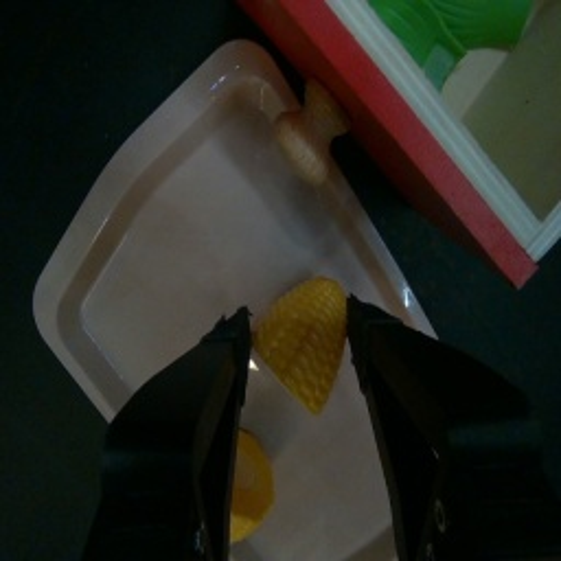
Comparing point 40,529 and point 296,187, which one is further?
point 40,529

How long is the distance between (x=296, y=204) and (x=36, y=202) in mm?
130

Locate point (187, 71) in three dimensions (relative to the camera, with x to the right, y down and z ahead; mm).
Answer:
(-42, -71, 155)

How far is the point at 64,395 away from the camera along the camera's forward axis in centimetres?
19.5

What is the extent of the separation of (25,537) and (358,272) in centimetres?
24.5

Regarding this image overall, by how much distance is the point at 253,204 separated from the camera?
165mm

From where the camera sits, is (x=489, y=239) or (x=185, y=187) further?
(x=185, y=187)

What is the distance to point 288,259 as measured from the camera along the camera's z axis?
0.558 ft

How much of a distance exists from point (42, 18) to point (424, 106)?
0.555ft

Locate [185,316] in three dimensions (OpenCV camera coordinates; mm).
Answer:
(-49, 14, 178)

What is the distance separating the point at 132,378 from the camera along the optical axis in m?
0.19

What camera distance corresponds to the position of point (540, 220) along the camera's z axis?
0.08 m

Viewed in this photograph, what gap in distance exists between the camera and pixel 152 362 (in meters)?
0.18

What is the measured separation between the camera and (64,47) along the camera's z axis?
155mm

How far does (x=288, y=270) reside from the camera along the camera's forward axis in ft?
0.56

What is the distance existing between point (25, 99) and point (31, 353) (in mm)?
101

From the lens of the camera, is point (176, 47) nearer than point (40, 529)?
Yes

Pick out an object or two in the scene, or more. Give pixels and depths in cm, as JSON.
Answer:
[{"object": "pink tray", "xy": [132, 242], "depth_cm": 17.1}]
